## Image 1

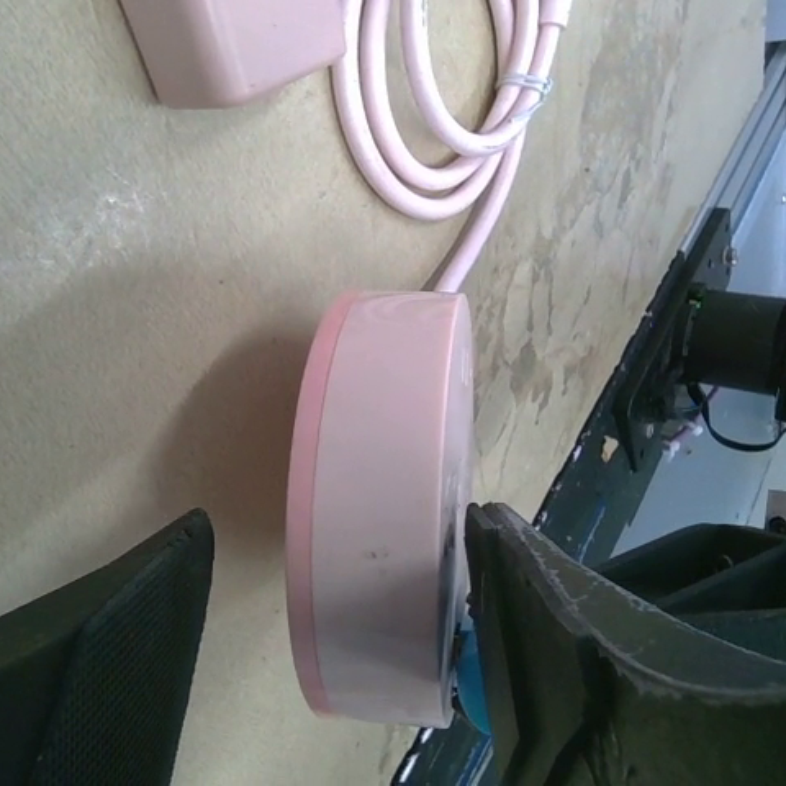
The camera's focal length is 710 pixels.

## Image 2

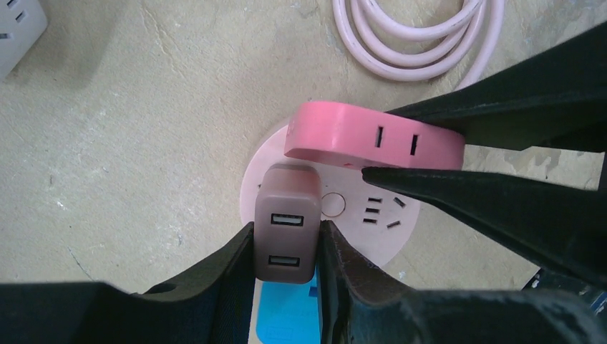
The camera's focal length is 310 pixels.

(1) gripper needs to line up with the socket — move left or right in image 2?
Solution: Left.
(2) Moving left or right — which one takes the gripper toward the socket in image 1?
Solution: Left.
